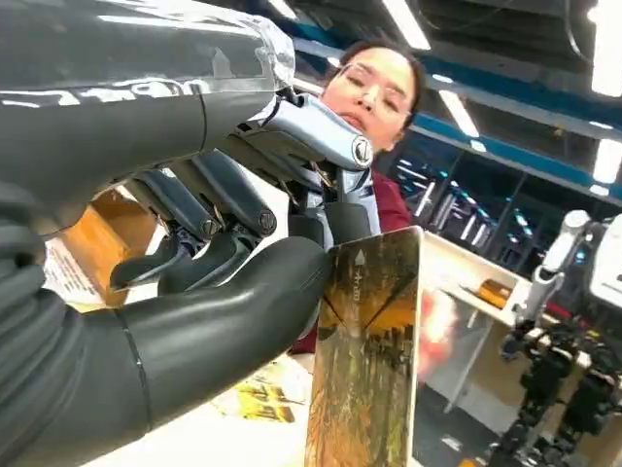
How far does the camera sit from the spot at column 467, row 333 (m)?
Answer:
Close to 2.419 meters.
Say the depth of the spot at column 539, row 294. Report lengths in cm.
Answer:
Roughly 166.7 centimeters from the viewpoint.
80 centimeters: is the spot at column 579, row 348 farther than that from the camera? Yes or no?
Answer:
Yes
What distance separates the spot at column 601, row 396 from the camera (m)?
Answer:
Estimated at 1.489 meters.
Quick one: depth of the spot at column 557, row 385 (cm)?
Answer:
161.7 centimeters, roughly.
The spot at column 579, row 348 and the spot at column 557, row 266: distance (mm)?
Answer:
It's about 333 millimeters.
